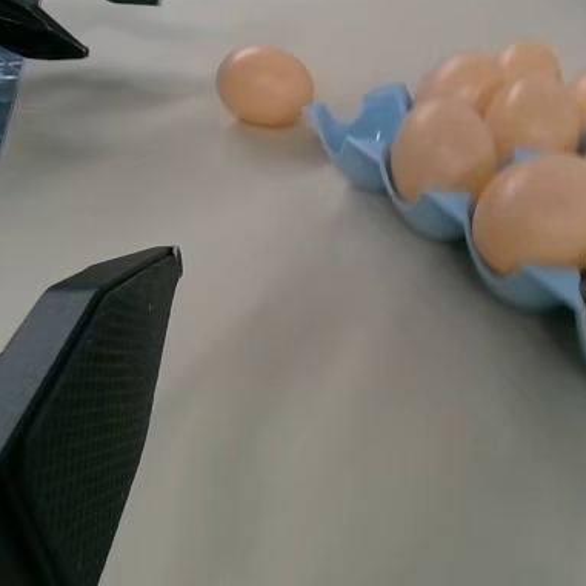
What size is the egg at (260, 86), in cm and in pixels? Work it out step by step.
Physical size ≈ 5.0 cm
Opposite edges: (217, 86), (312, 86)
Apparent size = 312 - 217 = 95 px
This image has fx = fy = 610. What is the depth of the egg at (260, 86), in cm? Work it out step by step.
Depth = focal length × physical size / apparent size = 610 × 5.0 / 95 = 32.1 cm
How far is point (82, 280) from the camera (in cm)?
7.8
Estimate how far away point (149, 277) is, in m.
0.089
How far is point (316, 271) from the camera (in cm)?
23.5
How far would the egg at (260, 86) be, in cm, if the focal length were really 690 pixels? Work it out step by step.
Depth = focal length × physical size / apparent size = 690 × 5.0 / 95 = 36.3 cm
